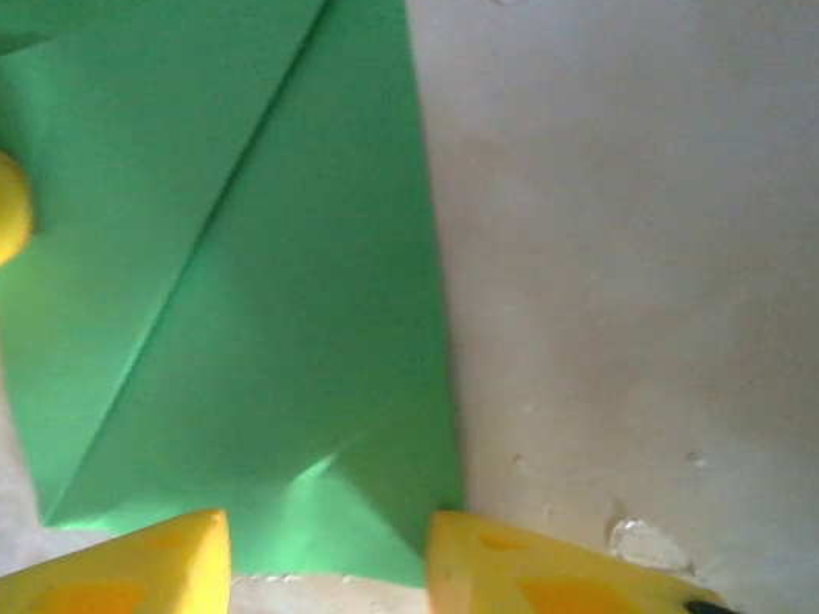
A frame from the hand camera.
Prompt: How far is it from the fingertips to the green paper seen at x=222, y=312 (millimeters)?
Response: 40

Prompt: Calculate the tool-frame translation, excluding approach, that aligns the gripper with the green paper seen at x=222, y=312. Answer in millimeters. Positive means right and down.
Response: [-18, -28]

